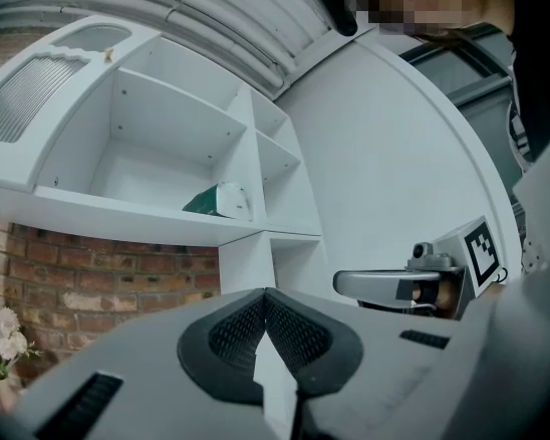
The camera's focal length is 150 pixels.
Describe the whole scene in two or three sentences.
A wide-angle view looks up past dark, textured gripper fingers towards a white shelving unit with mostly empty compartments, one of which holds a green and white package. A brick-patterned wall and some pale flowers are on the left, and another device with a black-and-white square marker is on the right. Part of a person can be seen at the top right, beneath a ceiling with exposed pipes.
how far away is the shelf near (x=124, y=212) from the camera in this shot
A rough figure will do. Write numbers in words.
Six inches.
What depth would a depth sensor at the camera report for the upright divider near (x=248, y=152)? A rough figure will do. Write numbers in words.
Fifteen inches.
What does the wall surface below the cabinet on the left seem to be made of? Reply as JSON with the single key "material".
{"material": "brick"}
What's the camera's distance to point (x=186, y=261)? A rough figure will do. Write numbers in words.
Eighteen inches.
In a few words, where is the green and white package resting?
In a white cabinet compartment
